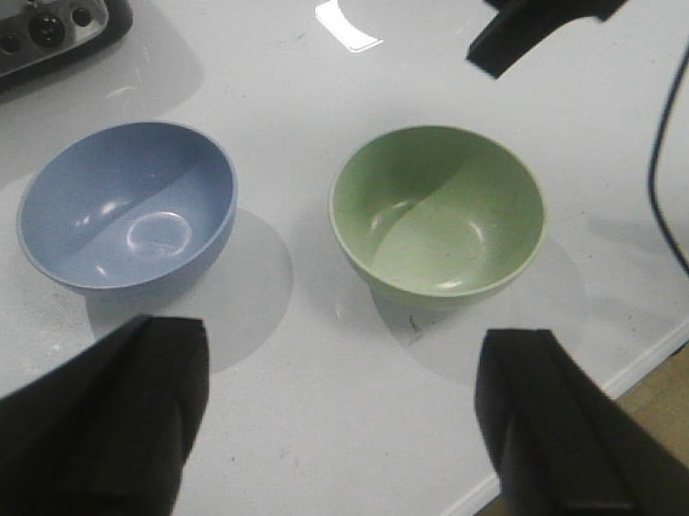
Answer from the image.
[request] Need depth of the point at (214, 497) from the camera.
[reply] About 324 millimeters.
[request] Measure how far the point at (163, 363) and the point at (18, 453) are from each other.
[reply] About 30 millimeters.
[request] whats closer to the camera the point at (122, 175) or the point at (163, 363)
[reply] The point at (163, 363).
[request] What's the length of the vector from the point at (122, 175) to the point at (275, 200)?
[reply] About 107 millimeters.
